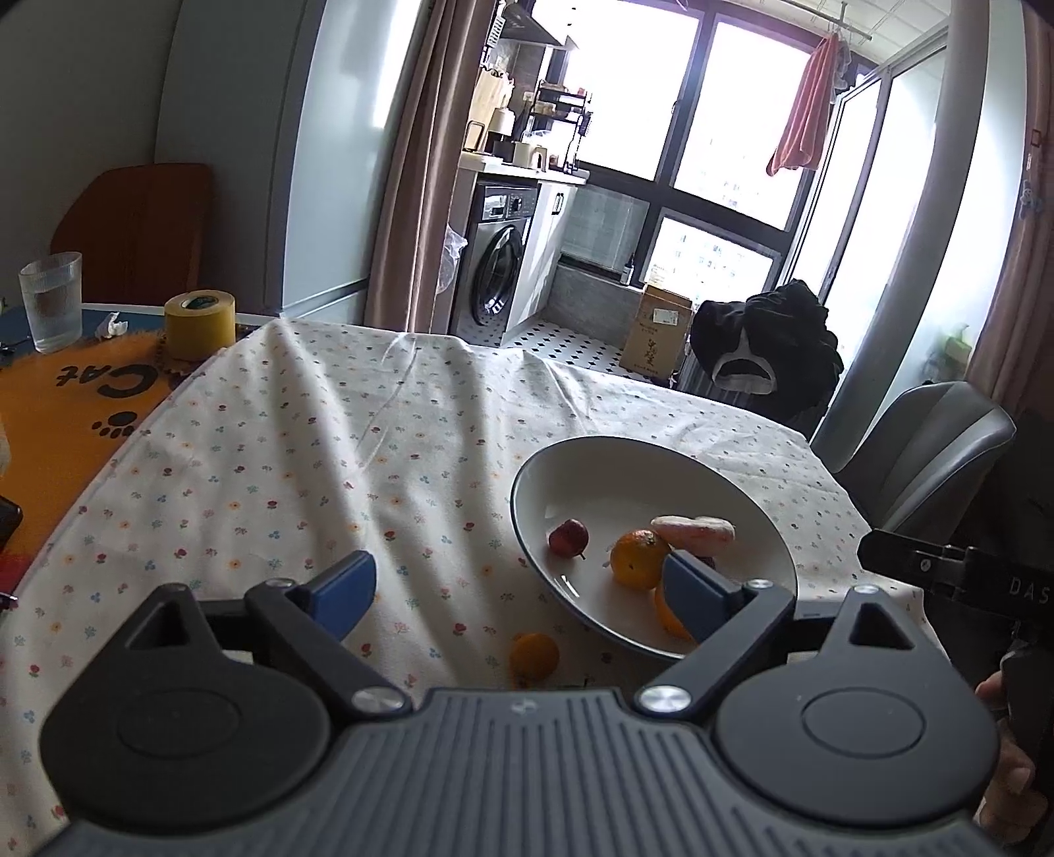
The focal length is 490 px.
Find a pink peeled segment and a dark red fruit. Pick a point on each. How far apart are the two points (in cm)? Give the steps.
Pink peeled segment: pixel (704, 536), depth ≈ 28.7 cm
Dark red fruit: pixel (568, 540), depth ≈ 29.8 cm
Difference in the image plane ≈ 8.5 cm
Depth difference = 29.8 − 28.7 = 1.1 cm
Straight-line distance = √(difference in the image plane² + depth difference²) = √(8.5² + 1.1²) = 8.6 cm
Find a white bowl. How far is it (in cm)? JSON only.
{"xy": [612, 483], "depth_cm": 36.8}
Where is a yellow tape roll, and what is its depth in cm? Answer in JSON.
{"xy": [199, 320], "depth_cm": 38.8}
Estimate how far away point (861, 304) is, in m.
1.342
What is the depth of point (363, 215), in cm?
103.4
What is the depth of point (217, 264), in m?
0.862
